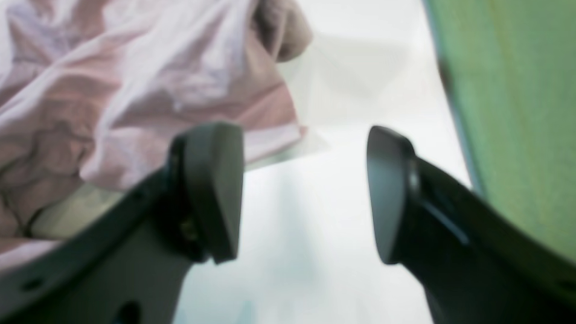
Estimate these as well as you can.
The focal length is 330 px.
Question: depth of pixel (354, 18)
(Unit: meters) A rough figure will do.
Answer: 0.24 meters

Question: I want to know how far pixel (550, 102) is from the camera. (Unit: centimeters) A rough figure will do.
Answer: 19 centimeters

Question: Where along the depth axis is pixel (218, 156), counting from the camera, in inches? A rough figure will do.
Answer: 4 inches

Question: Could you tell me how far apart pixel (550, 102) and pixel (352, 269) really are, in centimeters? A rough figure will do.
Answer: 16 centimeters

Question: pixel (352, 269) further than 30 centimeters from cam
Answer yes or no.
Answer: No

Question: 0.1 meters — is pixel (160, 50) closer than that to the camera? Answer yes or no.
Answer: No

